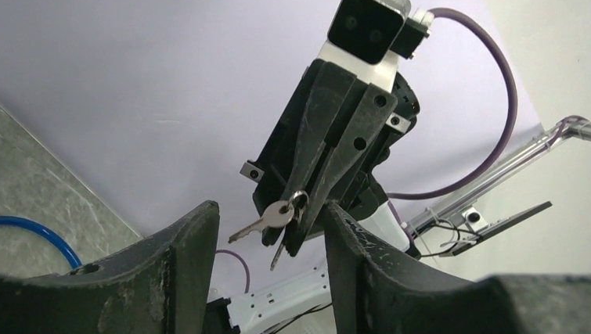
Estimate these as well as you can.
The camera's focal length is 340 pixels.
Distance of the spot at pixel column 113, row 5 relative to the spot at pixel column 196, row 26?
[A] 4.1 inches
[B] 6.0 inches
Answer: [B]
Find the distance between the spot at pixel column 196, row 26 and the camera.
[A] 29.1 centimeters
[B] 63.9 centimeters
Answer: [B]
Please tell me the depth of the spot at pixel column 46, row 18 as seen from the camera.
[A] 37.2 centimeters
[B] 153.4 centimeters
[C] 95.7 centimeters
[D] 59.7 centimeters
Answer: [D]
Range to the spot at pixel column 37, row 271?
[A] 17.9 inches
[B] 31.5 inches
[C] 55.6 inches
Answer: [A]
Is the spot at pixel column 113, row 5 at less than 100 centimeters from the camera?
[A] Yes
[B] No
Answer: [A]
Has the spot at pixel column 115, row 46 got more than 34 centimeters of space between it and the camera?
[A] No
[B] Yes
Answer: [B]
